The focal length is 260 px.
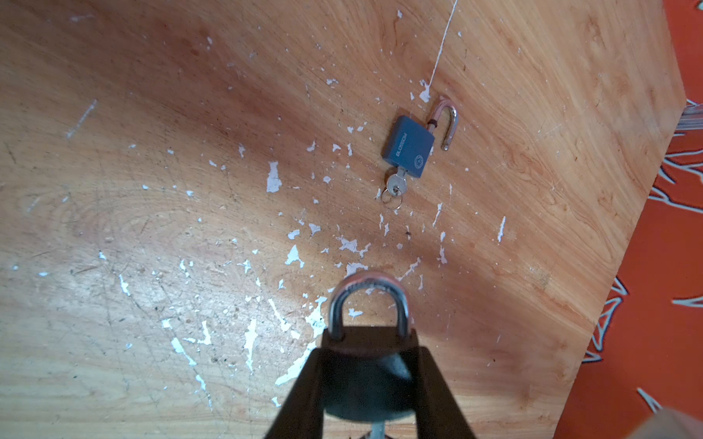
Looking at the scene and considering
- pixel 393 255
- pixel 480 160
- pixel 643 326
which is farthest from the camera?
pixel 643 326

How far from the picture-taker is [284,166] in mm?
181

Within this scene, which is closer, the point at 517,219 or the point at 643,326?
the point at 517,219

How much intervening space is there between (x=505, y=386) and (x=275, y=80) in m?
0.447

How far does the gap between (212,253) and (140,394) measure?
9.1 centimetres

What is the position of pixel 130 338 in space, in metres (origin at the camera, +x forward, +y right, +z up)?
(0.166, -0.130, -0.065)

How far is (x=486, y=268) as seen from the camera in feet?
0.971

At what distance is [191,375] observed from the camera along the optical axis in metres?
0.184

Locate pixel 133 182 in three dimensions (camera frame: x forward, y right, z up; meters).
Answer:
(0.150, -0.118, 0.019)

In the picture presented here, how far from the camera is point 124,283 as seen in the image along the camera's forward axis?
0.159 m

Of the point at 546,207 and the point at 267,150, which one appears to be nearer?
the point at 267,150

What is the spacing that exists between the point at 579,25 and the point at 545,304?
34.2cm

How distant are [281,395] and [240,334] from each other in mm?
63

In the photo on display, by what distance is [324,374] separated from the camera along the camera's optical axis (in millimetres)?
86

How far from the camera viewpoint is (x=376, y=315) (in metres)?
0.240

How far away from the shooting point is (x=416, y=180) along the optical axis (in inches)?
9.09

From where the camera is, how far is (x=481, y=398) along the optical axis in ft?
1.123
